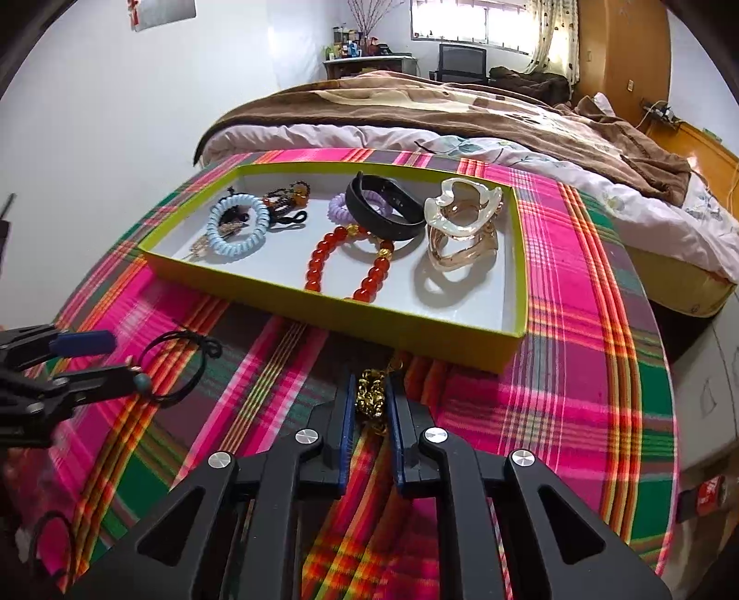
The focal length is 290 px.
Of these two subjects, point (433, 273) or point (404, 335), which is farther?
point (433, 273)

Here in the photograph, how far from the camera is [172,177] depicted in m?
1.10

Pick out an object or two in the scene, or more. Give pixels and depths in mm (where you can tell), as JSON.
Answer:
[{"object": "black band", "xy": [384, 208]}, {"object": "yellow-green tray", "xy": [407, 333], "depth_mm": 126}, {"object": "red bead bracelet", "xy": [347, 259]}, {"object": "blue coil tie", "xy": [238, 226]}, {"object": "gold chain", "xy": [372, 396]}]

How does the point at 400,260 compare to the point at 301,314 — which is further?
the point at 400,260

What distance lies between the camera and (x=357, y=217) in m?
0.18

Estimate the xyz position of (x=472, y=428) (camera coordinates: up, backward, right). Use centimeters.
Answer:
(-5.4, -11.4, 4.7)

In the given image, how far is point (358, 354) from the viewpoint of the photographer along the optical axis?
0.14 m

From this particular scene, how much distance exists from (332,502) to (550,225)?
266mm

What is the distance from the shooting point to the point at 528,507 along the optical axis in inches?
1.80

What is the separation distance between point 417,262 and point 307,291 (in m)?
0.08

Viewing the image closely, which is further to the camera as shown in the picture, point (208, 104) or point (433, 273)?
point (208, 104)

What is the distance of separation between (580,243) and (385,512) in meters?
0.25

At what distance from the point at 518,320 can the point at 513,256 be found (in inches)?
2.39

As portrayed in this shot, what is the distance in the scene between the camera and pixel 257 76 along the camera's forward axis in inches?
50.94

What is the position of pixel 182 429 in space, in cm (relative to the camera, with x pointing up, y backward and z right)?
(-6.4, -11.8, -9.8)

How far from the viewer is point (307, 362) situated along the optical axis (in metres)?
0.14

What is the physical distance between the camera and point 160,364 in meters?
0.14

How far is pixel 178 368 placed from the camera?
143 mm
